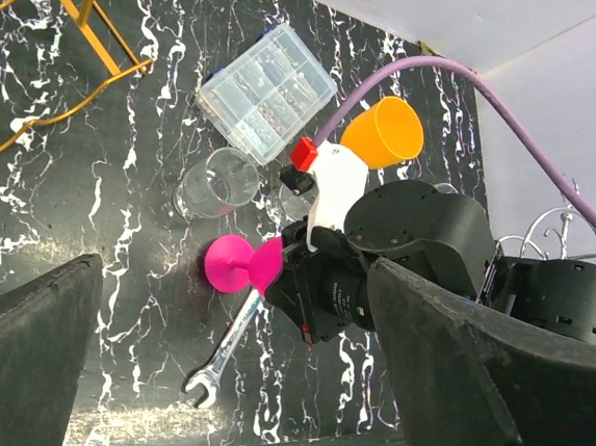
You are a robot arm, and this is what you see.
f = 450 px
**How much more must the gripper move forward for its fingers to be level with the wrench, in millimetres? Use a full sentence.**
Moving straight along its axis, the tool tip reaches the level of the wrench after 115 mm.

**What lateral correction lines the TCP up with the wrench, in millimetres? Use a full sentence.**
The off-center distance of the wrench from the gripper centerline is 38 mm left.

